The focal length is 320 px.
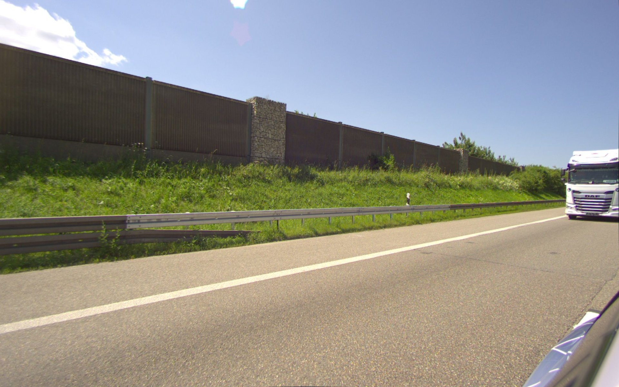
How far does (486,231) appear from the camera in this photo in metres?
12.0

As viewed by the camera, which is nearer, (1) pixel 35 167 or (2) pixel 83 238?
(2) pixel 83 238

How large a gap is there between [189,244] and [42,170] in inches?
237

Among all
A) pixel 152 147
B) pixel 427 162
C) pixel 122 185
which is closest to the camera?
pixel 122 185

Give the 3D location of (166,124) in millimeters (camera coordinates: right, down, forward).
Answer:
(-5997, -2737, 13834)

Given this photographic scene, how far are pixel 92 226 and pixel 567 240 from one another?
12.9 meters

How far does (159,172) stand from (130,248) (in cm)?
586

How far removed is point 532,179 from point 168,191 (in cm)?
4409

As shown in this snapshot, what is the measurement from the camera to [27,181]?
30.5ft

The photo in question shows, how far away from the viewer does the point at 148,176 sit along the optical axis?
1186 centimetres

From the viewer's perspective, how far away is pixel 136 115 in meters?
13.0

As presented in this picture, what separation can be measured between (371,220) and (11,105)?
13.2 meters

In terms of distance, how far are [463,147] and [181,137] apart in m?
31.1

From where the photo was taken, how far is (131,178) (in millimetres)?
11467

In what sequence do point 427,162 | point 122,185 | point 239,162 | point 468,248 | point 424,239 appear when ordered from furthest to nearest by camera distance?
point 427,162 > point 239,162 > point 122,185 > point 424,239 > point 468,248

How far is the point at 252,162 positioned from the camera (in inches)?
605

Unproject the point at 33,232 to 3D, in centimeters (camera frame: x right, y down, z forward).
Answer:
(-519, 79, 611)

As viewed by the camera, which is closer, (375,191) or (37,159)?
(37,159)

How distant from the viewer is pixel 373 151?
23.9m

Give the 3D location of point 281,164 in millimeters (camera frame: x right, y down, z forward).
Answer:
(-1214, -1241, 16660)

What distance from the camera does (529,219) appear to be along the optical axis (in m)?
16.9

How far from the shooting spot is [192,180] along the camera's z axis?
1299 cm

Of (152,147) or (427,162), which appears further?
(427,162)
